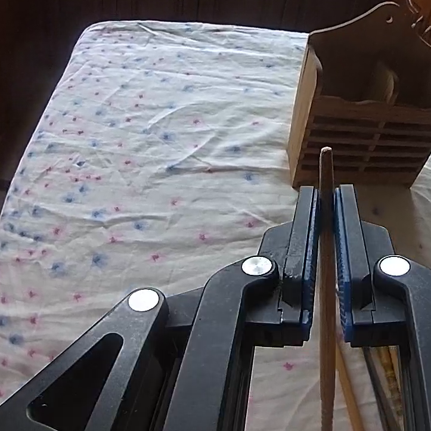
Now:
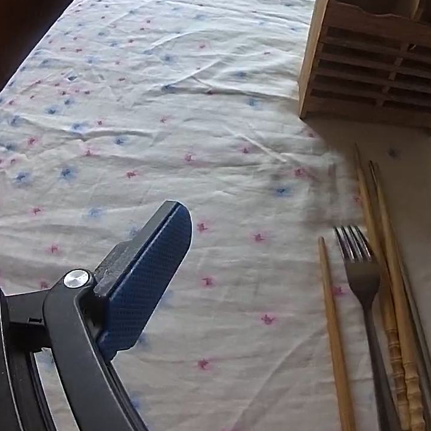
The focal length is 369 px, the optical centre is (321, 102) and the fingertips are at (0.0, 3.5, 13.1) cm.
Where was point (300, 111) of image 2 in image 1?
[292, 181]
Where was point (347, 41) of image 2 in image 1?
[332, 126]
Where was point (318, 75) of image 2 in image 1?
[307, 154]
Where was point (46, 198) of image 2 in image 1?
[84, 285]
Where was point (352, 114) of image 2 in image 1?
[338, 180]
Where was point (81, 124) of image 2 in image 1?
[100, 212]
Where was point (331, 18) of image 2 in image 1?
[316, 109]
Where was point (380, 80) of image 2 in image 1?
[361, 152]
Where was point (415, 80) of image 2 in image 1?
[392, 149]
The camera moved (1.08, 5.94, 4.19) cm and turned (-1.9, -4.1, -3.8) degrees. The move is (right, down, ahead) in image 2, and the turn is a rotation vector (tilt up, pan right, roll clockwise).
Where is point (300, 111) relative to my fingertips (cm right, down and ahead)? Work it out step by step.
Same point in image 1: (292, 181)
Lens distortion: small
Without the rotation = (292, 181) rotated by (1.9, 4.1, 3.8) degrees = (314, 167)
Parallax in y = 167 − 111 = 56 px
Pixels from centre = 167 − 102 = 65 px
Depth = (focal length × move down − pixels from centre × move ahead) ÷ parallax = (369 × 5.94 − 65 × 4.19) ÷ 56 = (2191.86 − 272.35) ÷ 56 = 1919.51 ÷ 56 = 34.3 cm
Right of the camera = (x − centre x) × depth ÷ focal length = (300 − 321) × 34.3 ÷ 369 = -2.0 cm
Down from the camera = (y − centre y) × depth ÷ focal length = (111 − 102) × 34.3 ÷ 369 = 0.8 cm
From the fingertips = (right, down, depth) − fingertips = (-2.0, 0.8, 34.3) − (0.0, 3.5, 13.1) = (-2.0, -2.7, 21.2) cm
Between the fingers? no
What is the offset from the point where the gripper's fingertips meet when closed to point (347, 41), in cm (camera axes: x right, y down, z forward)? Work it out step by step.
Same point in image 1: (332, 126)
Lens distortion: small
Without the rotation = (332, 126) rotated by (1.9, 4.1, 3.8) degrees = (357, 115)
Parallax in y = 115 − 41 = 74 px
Pixels from centre = 115 − 102 = 13 px
Depth = (focal length × move down − pixels from centre × move ahead) ÷ parallax = (369 × 5.94 − 13 × 4.19) ÷ 74 = (2191.86 − 54.47) ÷ 74 = 2137.39 ÷ 74 = 28.9 cm
Right of the camera = (x − centre x) × depth ÷ focal length = (347 − 321) × 28.9 ÷ 369 = 2.0 cm
Down from the camera = (y − centre y) × depth ÷ focal length = (41 − 102) × 28.9 ÷ 369 = -4.8 cm
From the fingertips = (right, down, depth) − fingertips = (2.0, -4.8, 28.9) − (0.0, 3.5, 13.1) = (2.0, -8.3, 15.8) cm
Between the fingers? no
